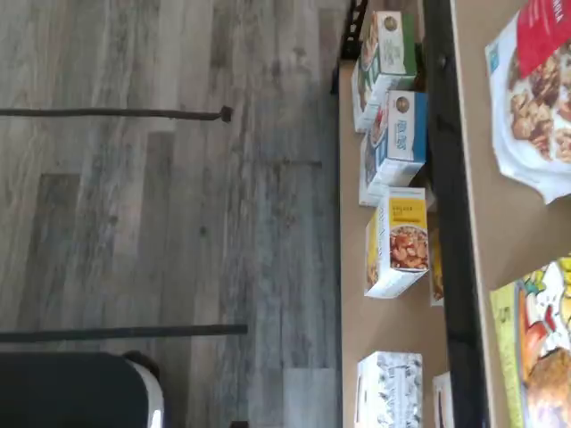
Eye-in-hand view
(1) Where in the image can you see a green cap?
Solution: not found
(2) Report the depth value at point column 311, row 191. Report lengths in millimeters. Roughly is fine. Number only.
Solution: 1112
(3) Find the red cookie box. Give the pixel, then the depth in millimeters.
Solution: not in view
(4) is the tan shelf board near column 500, row 232 closer than 200 millimeters to the camera
Solution: no
